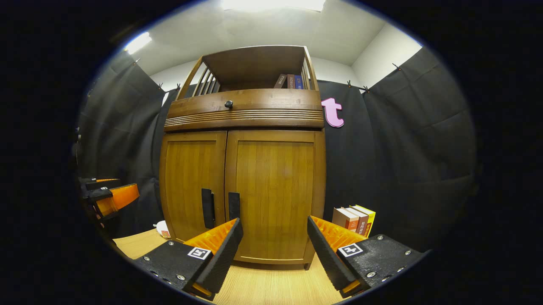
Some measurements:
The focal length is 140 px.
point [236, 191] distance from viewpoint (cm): 37.3
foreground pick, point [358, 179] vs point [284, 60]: point [284, 60]
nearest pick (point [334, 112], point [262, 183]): point [262, 183]
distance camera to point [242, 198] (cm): 37.0
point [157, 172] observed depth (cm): 86.1
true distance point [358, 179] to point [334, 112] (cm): 63.2
